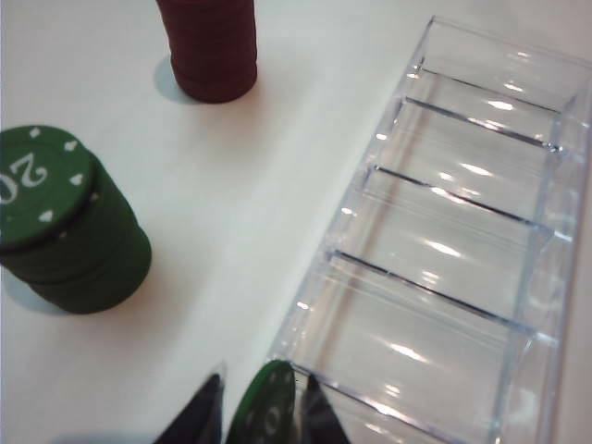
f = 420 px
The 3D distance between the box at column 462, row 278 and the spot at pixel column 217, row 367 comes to 9.4 centimetres.
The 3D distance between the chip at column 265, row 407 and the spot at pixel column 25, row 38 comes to 22.3 centimetres.
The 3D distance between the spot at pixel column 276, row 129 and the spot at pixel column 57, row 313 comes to 11.3 centimetres.
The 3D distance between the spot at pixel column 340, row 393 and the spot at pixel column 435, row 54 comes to 17.5 centimetres.
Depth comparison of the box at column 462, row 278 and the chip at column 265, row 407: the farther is the box.
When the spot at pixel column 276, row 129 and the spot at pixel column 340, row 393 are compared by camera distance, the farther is the spot at pixel column 276, row 129.
